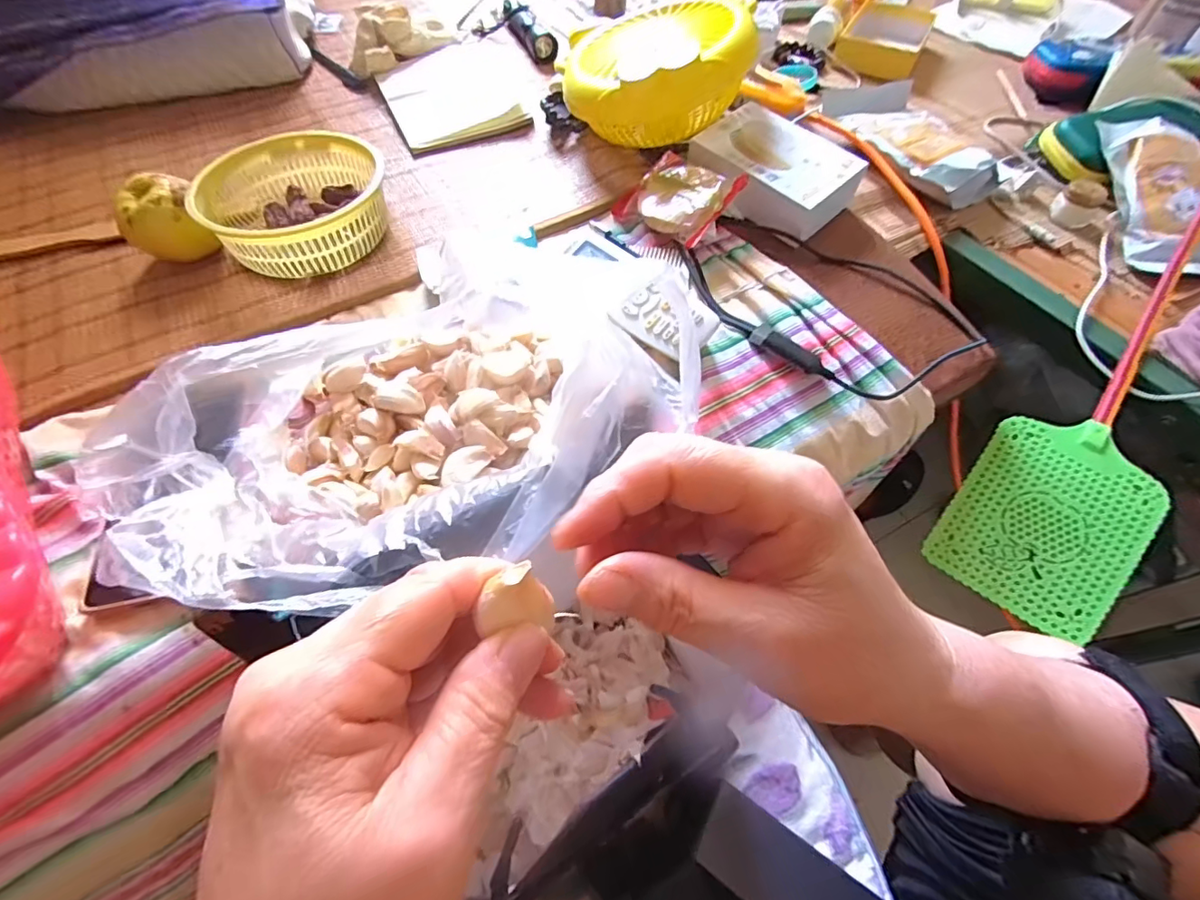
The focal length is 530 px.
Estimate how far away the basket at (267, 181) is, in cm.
47.1
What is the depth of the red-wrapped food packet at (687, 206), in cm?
48.0
